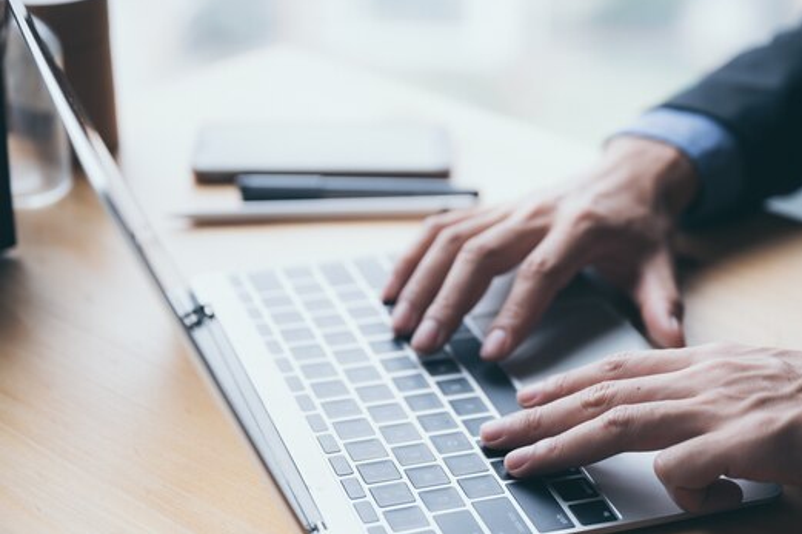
What's the actual width across the black pen in inches? Number only. Answer: 0.4
Please compare the black pen and the keyboard key located at (485, 374) and say which is nearer to the camera. Answer: keyboard key
Estimate the distance between the camera and the laptop keyboard. Measure in inches. Number only. Answer: 30.2
